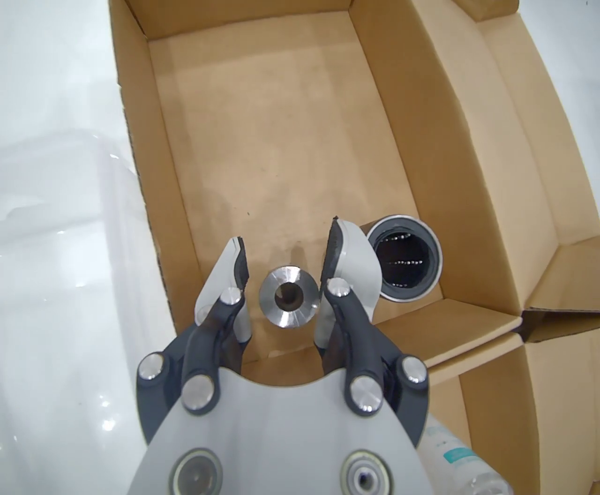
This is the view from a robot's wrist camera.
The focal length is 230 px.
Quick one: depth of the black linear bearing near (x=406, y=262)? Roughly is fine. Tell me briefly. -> Roughly 15 centimetres.
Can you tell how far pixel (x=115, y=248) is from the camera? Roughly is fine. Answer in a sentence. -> The camera is 18 centimetres from pixel (x=115, y=248).
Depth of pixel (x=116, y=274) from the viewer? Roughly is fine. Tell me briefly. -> 18 centimetres from the camera.
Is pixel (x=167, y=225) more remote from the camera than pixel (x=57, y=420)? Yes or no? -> no
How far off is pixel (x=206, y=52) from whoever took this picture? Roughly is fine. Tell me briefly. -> Approximately 20 centimetres.
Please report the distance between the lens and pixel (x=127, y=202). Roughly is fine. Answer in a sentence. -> Its depth is about 19 centimetres.
